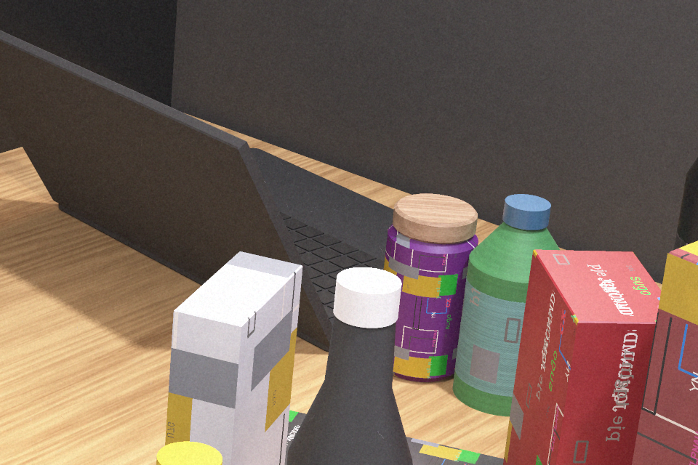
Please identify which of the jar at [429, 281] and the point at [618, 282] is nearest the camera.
The point at [618, 282].
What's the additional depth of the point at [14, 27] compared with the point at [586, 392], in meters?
0.58 meters.
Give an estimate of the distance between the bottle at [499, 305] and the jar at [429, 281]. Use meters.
0.05 meters.
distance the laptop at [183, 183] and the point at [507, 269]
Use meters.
0.23 meters.
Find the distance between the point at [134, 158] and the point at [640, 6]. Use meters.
0.41 meters.
